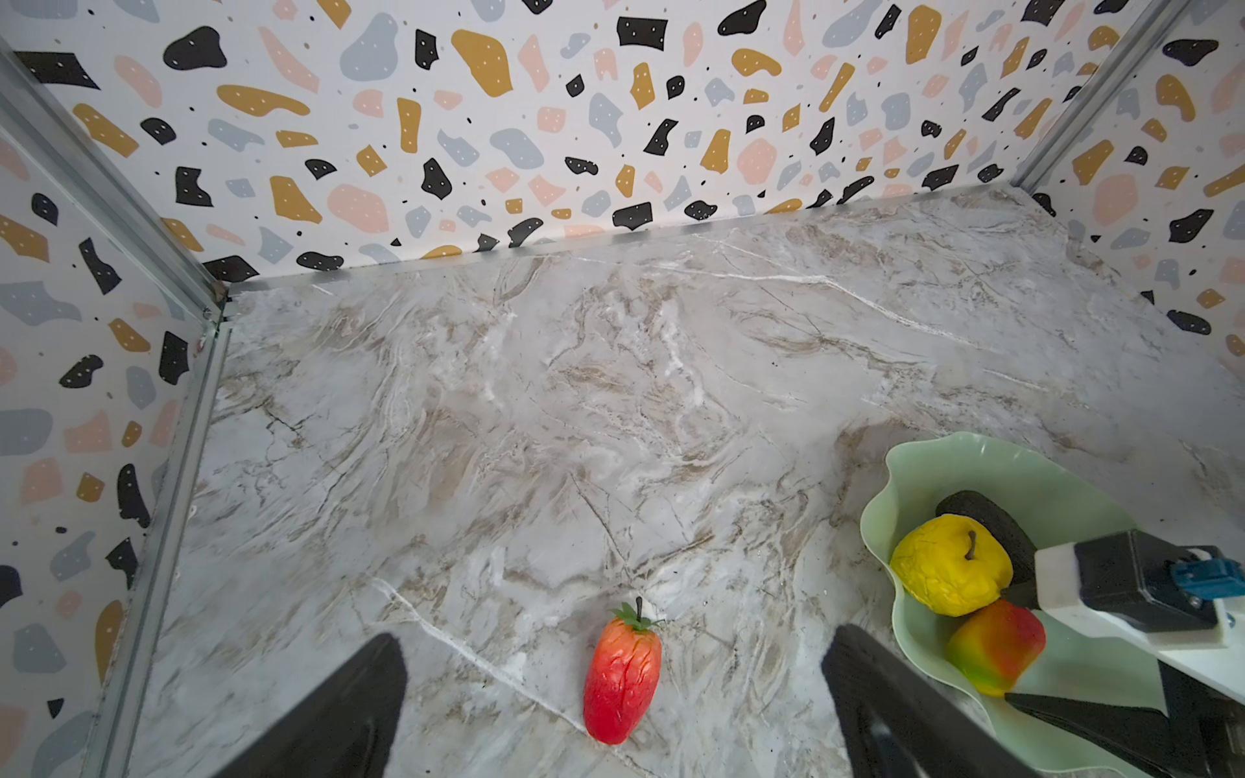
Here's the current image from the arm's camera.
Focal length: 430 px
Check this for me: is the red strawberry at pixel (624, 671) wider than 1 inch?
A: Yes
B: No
A
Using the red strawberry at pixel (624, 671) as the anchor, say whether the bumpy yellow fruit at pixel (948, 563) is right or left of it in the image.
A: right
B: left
A
